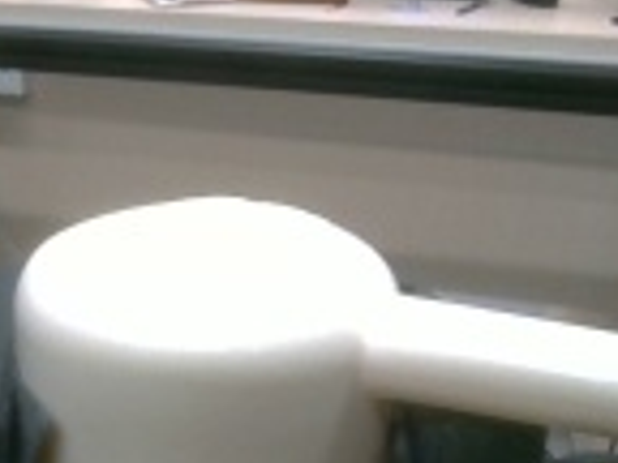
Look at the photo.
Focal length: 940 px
Input: Who is nearer to the camera, the surface at <590, 83> or the surface at <6, 387>?
Output: the surface at <6, 387>
Input: Who is nearer to the camera, the surface at <40, 220> or the surface at <165, 383>?
Output: the surface at <165, 383>
Input: Who is nearer to the camera, the surface at <564, 32> or the surface at <474, 443>?
Output: the surface at <474, 443>
Input: Please tell me the depth of the surface at <461, 156> as seen from the camera.
Output: approx. 147.9 centimeters
Input: What's the 3D distance the surface at <40, 220> to the surface at <461, 156>?
Output: approx. 69.2 centimeters
